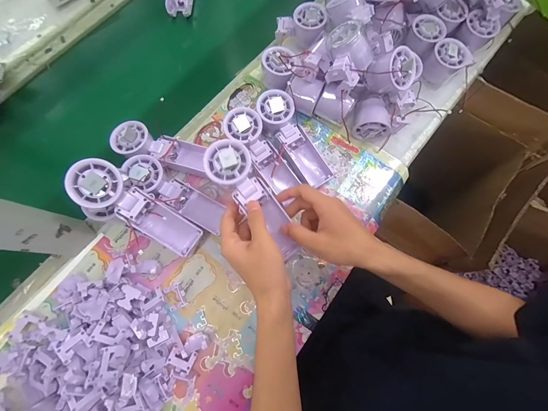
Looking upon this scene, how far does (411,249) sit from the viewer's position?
2.471 feet

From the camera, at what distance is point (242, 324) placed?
1.254 feet

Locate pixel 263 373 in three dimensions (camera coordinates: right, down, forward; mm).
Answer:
(-12, 180, 283)

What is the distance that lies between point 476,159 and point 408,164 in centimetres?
43.6

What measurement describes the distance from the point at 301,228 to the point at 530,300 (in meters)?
1.082

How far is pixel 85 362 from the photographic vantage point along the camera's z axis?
344mm

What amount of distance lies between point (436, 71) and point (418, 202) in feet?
1.644

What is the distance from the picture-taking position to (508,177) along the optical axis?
703 mm

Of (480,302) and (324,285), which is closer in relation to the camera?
(480,302)

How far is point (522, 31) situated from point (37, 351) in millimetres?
1364

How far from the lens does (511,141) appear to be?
667mm

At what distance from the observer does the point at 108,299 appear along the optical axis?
345 millimetres

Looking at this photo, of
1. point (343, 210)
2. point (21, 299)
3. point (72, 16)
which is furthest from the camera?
point (72, 16)

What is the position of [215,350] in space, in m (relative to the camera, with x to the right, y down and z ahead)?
(-0.083, 0.205, 0.372)

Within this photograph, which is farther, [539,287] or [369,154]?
[539,287]

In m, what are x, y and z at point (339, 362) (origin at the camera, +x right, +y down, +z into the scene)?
(0.103, 0.246, 0.412)

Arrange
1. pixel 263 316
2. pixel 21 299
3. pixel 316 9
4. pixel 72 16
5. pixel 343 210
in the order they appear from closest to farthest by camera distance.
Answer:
1. pixel 263 316
2. pixel 343 210
3. pixel 21 299
4. pixel 316 9
5. pixel 72 16

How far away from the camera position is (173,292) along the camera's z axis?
0.390 m

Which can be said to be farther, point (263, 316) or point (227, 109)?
point (227, 109)

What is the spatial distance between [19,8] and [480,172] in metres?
1.147

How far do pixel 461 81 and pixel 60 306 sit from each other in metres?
0.739

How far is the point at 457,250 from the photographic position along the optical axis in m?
0.634

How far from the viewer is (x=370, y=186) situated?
43.7cm
